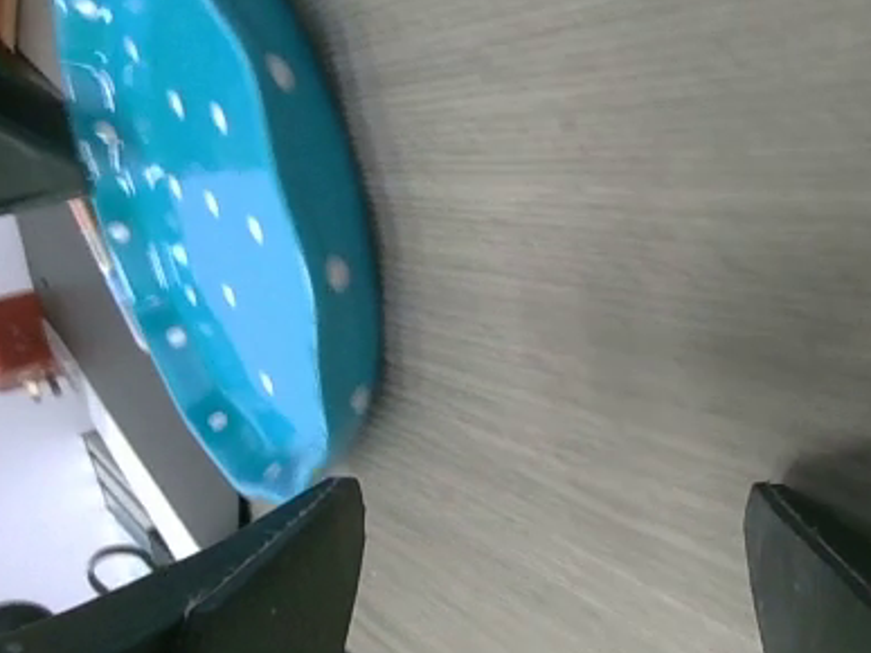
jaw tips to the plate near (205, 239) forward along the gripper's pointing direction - 157 millimeters
